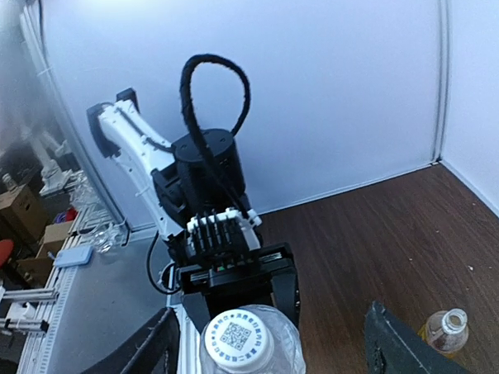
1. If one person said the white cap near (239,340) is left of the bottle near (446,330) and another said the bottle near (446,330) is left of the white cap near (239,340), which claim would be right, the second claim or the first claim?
the first claim
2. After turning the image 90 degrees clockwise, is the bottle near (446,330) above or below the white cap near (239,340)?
below
